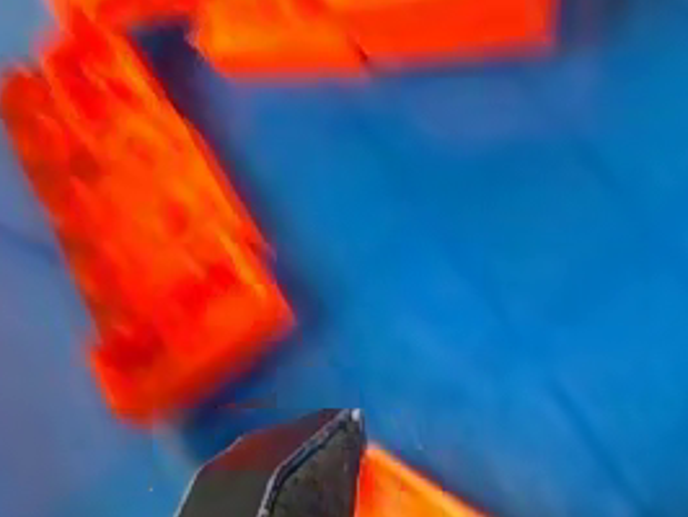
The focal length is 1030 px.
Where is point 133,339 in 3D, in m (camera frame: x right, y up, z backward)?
(-0.033, -0.013, -0.167)

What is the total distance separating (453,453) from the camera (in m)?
0.15

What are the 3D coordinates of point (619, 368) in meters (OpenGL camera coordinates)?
(0.040, -0.016, -0.143)

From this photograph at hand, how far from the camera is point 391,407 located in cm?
15.7

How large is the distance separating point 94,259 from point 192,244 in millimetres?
18

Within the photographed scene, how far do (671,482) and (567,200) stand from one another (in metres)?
0.05

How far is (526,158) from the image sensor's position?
0.17m

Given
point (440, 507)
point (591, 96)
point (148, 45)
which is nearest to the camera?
point (440, 507)

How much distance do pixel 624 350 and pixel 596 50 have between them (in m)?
0.05

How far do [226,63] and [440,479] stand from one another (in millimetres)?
85

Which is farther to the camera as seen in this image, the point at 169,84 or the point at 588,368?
the point at 169,84

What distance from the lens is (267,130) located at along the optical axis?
0.19 meters

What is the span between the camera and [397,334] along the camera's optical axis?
0.531 ft

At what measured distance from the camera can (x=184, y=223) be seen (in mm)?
173

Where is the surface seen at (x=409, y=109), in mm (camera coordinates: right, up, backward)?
(12, 25, -178)

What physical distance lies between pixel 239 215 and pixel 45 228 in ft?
0.13

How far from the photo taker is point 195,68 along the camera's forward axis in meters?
0.20

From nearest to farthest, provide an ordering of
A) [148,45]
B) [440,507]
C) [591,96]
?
[440,507]
[591,96]
[148,45]

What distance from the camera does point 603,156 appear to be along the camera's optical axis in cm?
15.9

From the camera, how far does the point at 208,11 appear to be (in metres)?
0.19

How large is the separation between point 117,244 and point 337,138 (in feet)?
0.14

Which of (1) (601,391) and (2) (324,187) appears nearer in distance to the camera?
(1) (601,391)

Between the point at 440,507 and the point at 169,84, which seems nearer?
the point at 440,507
